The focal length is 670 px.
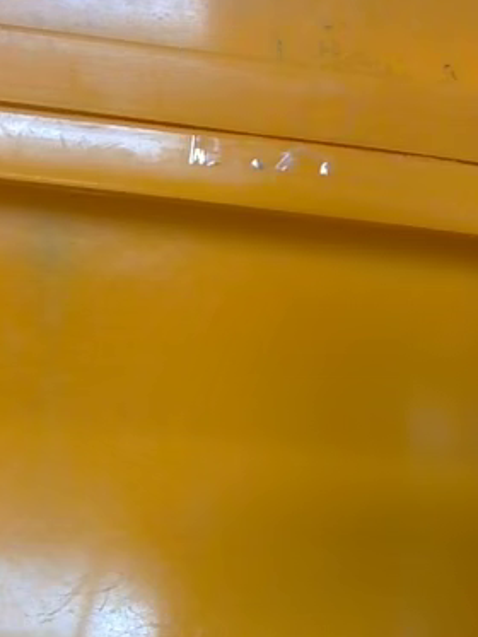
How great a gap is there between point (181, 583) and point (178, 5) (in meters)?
0.197

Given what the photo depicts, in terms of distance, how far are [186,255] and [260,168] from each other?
0.237ft

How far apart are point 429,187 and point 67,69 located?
8.4 cm

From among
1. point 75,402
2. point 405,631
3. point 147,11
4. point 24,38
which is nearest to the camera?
point 24,38

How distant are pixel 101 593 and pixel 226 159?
177mm

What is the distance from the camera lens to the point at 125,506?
0.242 metres

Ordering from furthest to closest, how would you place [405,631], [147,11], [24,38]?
[405,631], [147,11], [24,38]

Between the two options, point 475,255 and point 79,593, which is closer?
point 475,255

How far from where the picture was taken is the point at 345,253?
0.731ft

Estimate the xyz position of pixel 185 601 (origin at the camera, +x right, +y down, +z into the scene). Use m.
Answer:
(-0.021, 0.110, 0.251)

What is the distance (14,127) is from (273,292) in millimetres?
100

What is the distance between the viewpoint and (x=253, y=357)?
230mm

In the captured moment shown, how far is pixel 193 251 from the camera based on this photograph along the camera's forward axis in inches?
8.74

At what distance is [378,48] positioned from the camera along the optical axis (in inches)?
8.28

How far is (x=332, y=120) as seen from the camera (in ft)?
0.500

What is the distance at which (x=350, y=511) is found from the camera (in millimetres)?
243

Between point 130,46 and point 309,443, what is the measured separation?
0.468 ft

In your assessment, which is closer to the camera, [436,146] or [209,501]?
[436,146]

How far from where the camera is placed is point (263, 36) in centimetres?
20.9

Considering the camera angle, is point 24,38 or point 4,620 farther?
point 4,620

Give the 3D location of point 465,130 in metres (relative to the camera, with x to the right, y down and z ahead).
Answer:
(0.050, -0.041, 0.152)

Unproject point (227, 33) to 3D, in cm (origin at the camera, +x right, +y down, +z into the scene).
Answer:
(-0.3, -8.4, 20.9)

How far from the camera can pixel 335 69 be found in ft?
0.693
